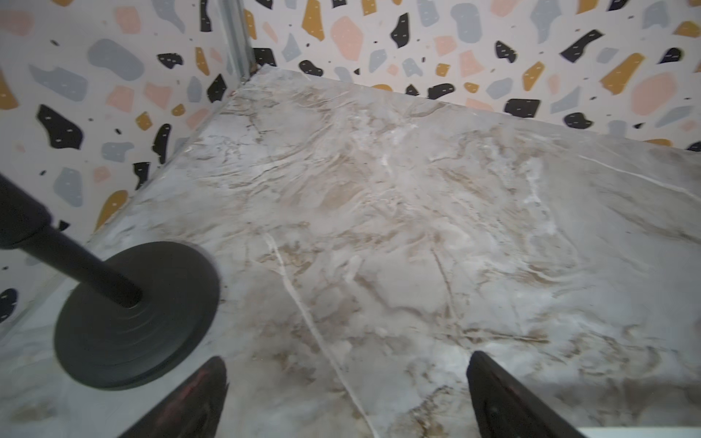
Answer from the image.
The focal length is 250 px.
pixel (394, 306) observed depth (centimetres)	22.9
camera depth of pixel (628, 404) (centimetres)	19.8
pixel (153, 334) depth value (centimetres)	18.8
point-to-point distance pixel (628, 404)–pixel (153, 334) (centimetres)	38.0
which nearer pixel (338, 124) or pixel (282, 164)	pixel (282, 164)
